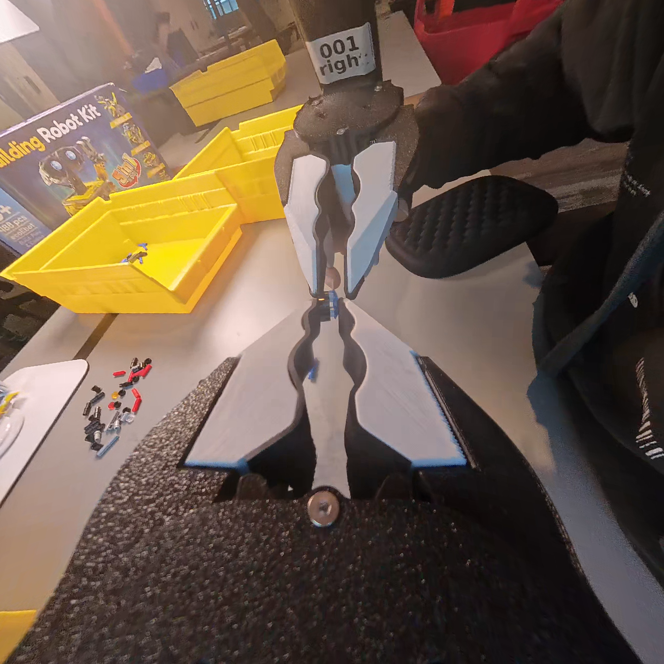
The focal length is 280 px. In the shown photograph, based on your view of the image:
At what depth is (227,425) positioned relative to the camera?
0.07 meters

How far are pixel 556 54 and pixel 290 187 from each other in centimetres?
26.0

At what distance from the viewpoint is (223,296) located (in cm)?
40.2

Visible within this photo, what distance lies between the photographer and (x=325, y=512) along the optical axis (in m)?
0.05

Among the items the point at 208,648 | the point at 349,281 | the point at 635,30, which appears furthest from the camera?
the point at 635,30

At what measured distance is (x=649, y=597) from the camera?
0.14 m

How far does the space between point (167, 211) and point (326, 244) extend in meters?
0.46

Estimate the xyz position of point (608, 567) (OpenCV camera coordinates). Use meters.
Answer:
(0.150, 0.128, 0.151)

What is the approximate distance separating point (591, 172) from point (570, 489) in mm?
1757

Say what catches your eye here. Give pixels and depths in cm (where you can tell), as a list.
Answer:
- loose blue pin [313, 370]
- printed kit box [79, 144]: 48.2 cm
- white tray [39, 395]: 37.4 cm

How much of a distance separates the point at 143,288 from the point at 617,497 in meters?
0.47

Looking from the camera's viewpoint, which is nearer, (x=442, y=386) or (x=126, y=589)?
(x=126, y=589)

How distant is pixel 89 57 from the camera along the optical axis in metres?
0.49

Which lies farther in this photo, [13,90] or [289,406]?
[13,90]

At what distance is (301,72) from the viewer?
0.91 m

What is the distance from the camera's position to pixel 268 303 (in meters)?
0.36

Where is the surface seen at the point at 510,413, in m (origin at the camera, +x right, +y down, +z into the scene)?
(0.135, 0.061, 0.210)

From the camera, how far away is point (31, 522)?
0.873 ft
